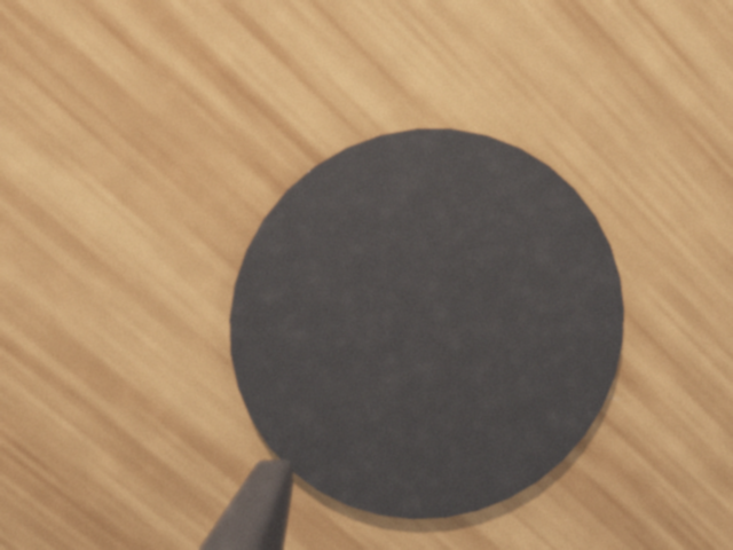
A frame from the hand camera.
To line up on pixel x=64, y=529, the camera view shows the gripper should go down.
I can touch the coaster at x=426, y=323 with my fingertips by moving 1.7 centimetres to the left, 0.6 centimetres up and 5.9 centimetres forward.
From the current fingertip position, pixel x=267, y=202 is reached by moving 5.5 centimetres to the left, 3.5 centimetres up and 6.1 centimetres forward.
